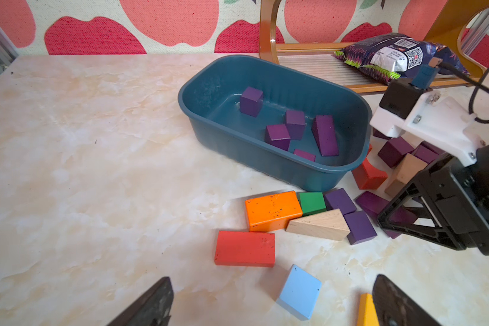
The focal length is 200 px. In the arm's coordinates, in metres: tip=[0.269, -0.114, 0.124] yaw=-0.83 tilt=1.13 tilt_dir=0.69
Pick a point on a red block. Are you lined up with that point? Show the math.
Red block: pixel (243, 248)
Where the gripper would land if it went straight down: (258, 309)
Gap right in the picture ~ -0.018 m
Gap up in the picture ~ 0.047 m
Picture right, in the arm's axes = (cos(yaw), sin(yaw)) = (cos(-0.83), sin(-0.83)) = (0.675, -0.738)
Picture up, in the arm's axes = (-sin(yaw), cos(yaw)) = (0.738, 0.675)
Move = gap right * picture right + gap up * picture up = -0.018 * (0.675, -0.738) + 0.047 * (0.738, 0.675) = (0.023, 0.045) m
Goal = tip + move = (0.269, -0.114) + (0.023, 0.045) = (0.292, -0.069) m
Length of the move = sqrt(0.023**2 + 0.045**2) = 0.051 m
Lined up (within 0.02 m)? 0.051 >= 0.02, so no
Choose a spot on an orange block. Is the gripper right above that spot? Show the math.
Orange block: pixel (271, 211)
Where the gripper would land if it went straight down: (258, 309)
Gap right in the picture ~ 0.009 m
Gap up in the picture ~ 0.080 m
Picture right, in the arm's axes = (cos(yaw), sin(yaw)) = (cos(-0.83), sin(-0.83)) = (0.675, -0.738)
Picture up, in the arm's axes = (-sin(yaw), cos(yaw)) = (0.738, 0.675)
Move = gap right * picture right + gap up * picture up = 0.009 * (0.675, -0.738) + 0.080 * (0.738, 0.675) = (0.065, 0.047) m
Goal = tip + move = (0.269, -0.114) + (0.065, 0.047) = (0.334, -0.067) m
Length of the move = sqrt(0.065**2 + 0.047**2) = 0.080 m
Lined up (within 0.02 m)? 0.080 >= 0.02, so no
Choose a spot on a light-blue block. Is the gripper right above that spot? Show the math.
Light-blue block: pixel (300, 291)
Where the gripper would land if it went straight down: (258, 309)
Gap right in the picture ~ 0.034 m
Gap up in the picture ~ 0.011 m
Picture right, in the arm's axes = (cos(yaw), sin(yaw)) = (cos(-0.83), sin(-0.83)) = (0.675, -0.738)
Picture up, in the arm's axes = (-sin(yaw), cos(yaw)) = (0.738, 0.675)
Move = gap right * picture right + gap up * picture up = 0.034 * (0.675, -0.738) + 0.011 * (0.738, 0.675) = (0.031, -0.018) m
Goal = tip + move = (0.269, -0.114) + (0.031, -0.018) = (0.300, -0.132) m
Length of the move = sqrt(0.031**2 + (-0.018)**2) = 0.036 m
Lined up (within 0.02 m)? 0.036 >= 0.02, so no
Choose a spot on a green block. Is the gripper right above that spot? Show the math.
Green block: pixel (312, 200)
Where the gripper would land if it went straight down: (258, 309)
Gap right in the picture ~ 0.061 m
Gap up in the picture ~ 0.103 m
Picture right, in the arm's axes = (cos(yaw), sin(yaw)) = (cos(-0.83), sin(-0.83)) = (0.675, -0.738)
Picture up, in the arm's axes = (-sin(yaw), cos(yaw)) = (0.738, 0.675)
Move = gap right * picture right + gap up * picture up = 0.061 * (0.675, -0.738) + 0.103 * (0.738, 0.675) = (0.117, 0.025) m
Goal = tip + move = (0.269, -0.114) + (0.117, 0.025) = (0.386, -0.089) m
Length of the move = sqrt(0.117**2 + 0.025**2) = 0.120 m
Lined up (within 0.02 m)? 0.120 >= 0.02, so no
